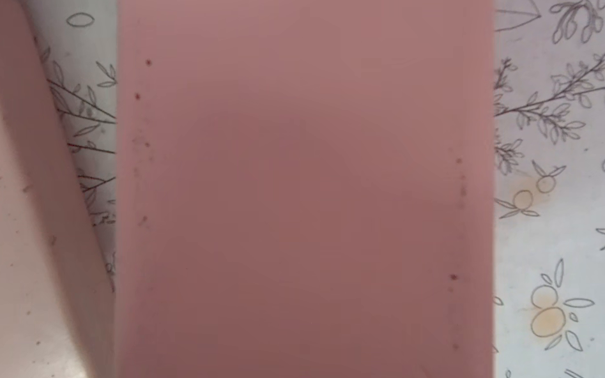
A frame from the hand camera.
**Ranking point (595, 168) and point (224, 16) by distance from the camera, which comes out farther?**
Point (595, 168), I'd say.

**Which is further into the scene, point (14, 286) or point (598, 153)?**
Point (598, 153) is the more distant one.

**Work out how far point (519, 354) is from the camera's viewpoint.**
Roughly 16.0 centimeters from the viewpoint.

